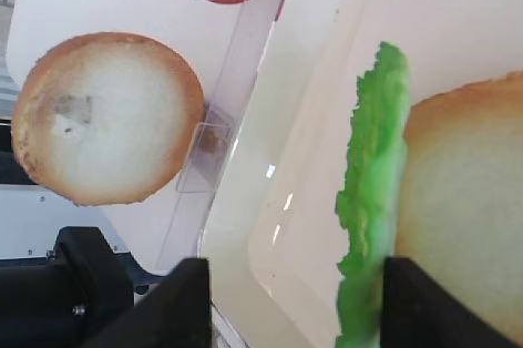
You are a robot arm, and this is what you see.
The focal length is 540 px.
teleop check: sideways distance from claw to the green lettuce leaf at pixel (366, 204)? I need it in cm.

Close to 1.7 cm to the right.

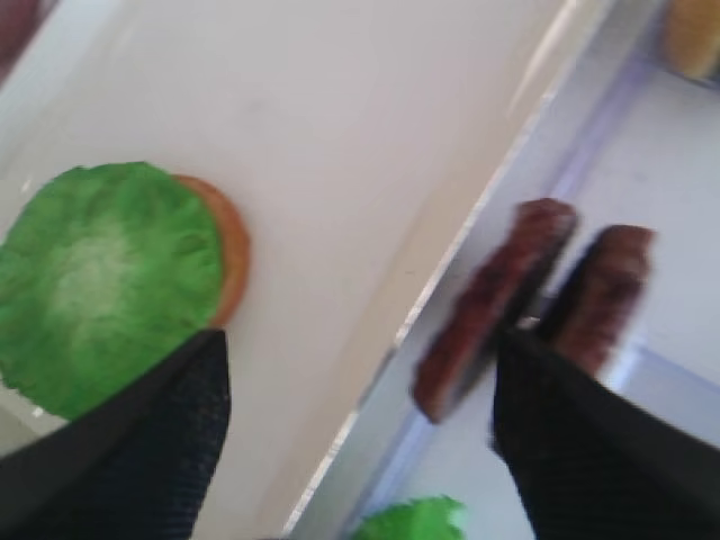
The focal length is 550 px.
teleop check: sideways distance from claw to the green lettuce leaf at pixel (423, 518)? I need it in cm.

Close to 2.2 cm to the right.

